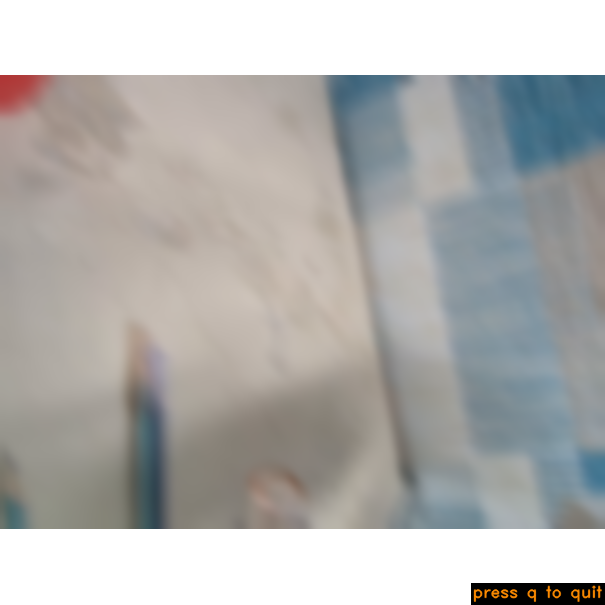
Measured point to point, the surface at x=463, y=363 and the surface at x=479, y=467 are 16.0 cm apart.
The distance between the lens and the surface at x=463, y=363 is 66.3 cm.
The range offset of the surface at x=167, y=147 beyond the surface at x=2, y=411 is 14.4 cm.
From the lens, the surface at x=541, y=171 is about 61.2 cm away.
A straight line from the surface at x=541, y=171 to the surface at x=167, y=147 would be 54.7 cm long.
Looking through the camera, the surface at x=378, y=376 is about 61.9 cm away.
